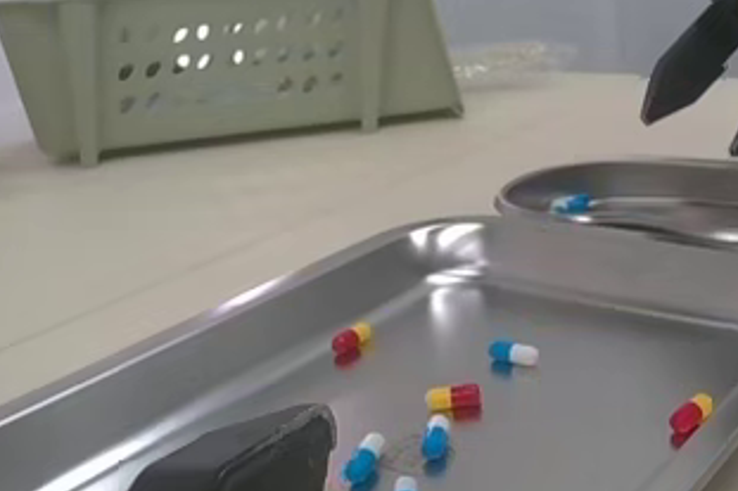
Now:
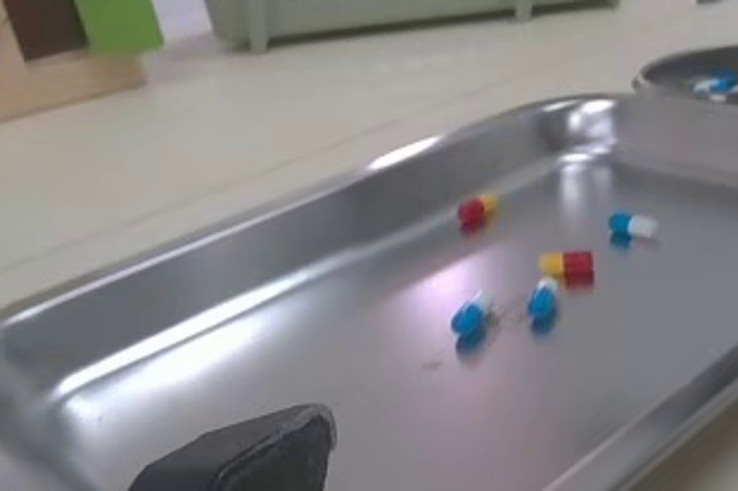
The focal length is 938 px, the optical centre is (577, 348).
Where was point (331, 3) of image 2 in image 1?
[166, 115]
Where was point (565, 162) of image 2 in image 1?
[435, 286]
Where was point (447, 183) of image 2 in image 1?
[318, 315]
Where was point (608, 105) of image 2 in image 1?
[475, 227]
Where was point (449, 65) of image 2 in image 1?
[298, 179]
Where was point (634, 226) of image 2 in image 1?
[516, 353]
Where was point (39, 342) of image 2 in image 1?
out of view
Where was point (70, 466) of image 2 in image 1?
out of view
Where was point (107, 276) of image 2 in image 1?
out of view
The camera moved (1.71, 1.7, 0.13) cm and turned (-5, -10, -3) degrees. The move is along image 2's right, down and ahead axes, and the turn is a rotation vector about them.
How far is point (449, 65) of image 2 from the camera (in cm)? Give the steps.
Match in image 1: (298, 179)
Lens distortion: small
Corrected for the turn = (298, 179) rotated by (5, 10, 3) degrees = (476, 90)
Parallax in x = 476 - 449 = 27 px
Pixels from centre = 476 - 577 = -101 px
Depth = (focal length * move right - pixels from centre * move ahead) / parallax = (938 * 1.71 - (-101) * 0.13) / 27 = (1603.98 - (-13.13)) / 27 = 1617.11 / 27 = 59.9 cm
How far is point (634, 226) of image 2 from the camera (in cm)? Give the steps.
Match in image 1: (516, 353)
Lens distortion: small
Corrected for the turn = (516, 353) rotated by (5, 10, 3) degrees = (682, 272)
Parallax in x = 682 - 634 = 48 px
Pixels from centre = 682 - 577 = 105 px
Depth = (focal length * move right - pixels from centre * move ahead) / parallax = (938 * 1.71 - 105 * 0.13) / 48 = (1603.98 - 13.65) / 48 = 1590.33 / 48 = 33.1 cm
